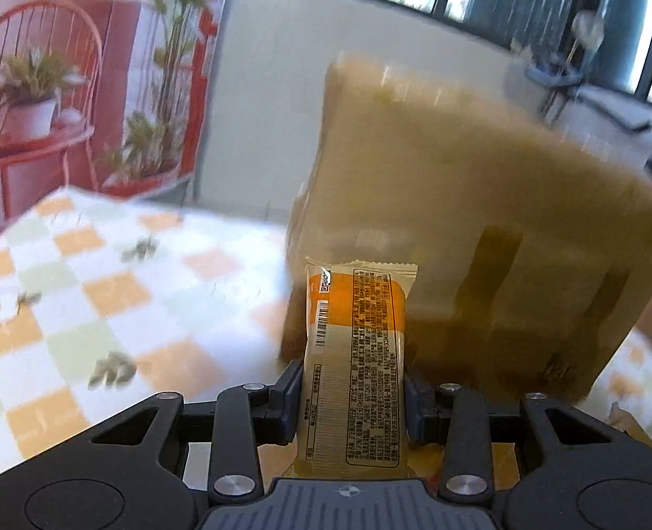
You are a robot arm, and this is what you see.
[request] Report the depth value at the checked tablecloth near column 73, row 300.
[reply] Approx. 29.9 centimetres.
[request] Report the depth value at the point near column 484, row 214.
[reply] Approx. 22.1 centimetres.
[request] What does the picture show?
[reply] A black gripper is at an orange and cream packet with printed text, with a brown taped box and a checked tablecloth behind it.
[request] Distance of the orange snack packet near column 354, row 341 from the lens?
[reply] Approx. 13.4 centimetres.
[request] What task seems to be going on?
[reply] The gripper seems to be picking up or moving a small packet.
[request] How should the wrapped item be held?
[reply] Gently, without crushing it.
